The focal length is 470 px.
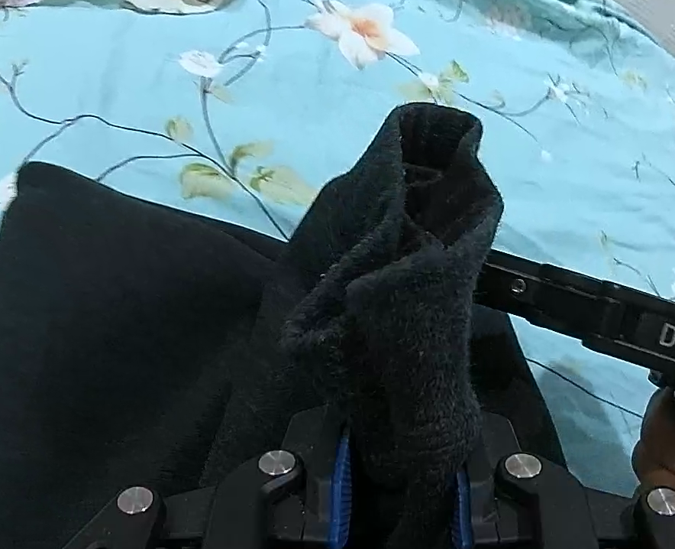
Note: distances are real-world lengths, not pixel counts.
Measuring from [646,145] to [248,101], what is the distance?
43.0 centimetres

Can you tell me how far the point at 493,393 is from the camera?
188mm

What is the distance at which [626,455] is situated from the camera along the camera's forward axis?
0.219 m

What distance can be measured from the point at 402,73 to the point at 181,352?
32.8 cm

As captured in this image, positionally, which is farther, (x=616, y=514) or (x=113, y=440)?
(x=113, y=440)

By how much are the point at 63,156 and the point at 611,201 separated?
414mm

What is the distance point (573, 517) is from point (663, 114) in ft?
2.255

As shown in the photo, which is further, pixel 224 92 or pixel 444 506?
pixel 224 92

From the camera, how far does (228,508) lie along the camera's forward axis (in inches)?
2.69

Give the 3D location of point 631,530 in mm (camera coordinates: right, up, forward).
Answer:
(47, -44, 59)

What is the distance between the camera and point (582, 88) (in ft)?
1.455

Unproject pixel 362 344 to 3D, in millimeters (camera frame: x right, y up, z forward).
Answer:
(4, -13, 84)

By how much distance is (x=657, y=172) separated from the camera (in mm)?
409

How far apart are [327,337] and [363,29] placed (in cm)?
39.5

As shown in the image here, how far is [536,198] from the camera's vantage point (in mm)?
328

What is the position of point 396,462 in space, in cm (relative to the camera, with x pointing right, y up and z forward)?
(1.0, -3.6, 8.4)

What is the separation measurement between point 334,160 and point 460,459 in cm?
24.2

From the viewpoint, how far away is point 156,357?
5.36 inches

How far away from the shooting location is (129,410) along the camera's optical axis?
0.127m

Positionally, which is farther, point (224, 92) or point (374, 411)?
point (224, 92)

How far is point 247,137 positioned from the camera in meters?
0.283

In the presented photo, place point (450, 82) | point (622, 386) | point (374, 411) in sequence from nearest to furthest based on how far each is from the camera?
point (374, 411)
point (622, 386)
point (450, 82)

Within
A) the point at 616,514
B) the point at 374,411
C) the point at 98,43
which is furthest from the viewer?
the point at 98,43
